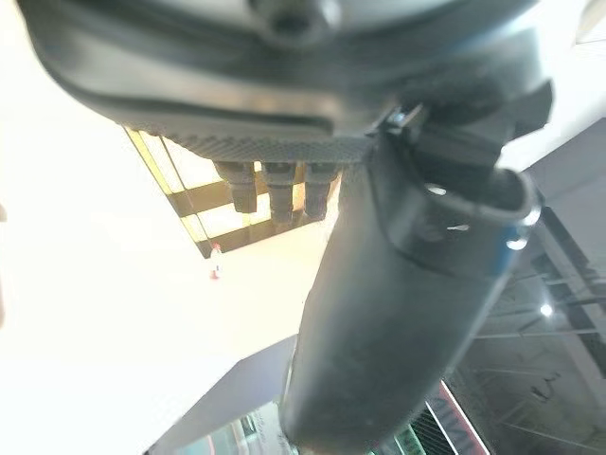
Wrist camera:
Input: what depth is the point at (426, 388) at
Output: about 0.071 metres
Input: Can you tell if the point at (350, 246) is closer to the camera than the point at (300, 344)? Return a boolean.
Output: true
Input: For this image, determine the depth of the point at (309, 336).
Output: about 0.078 metres
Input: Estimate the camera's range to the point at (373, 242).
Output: about 0.057 metres
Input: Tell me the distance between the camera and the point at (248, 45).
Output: about 0.044 metres
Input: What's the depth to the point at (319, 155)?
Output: about 0.069 metres
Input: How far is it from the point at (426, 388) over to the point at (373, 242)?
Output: about 0.042 metres
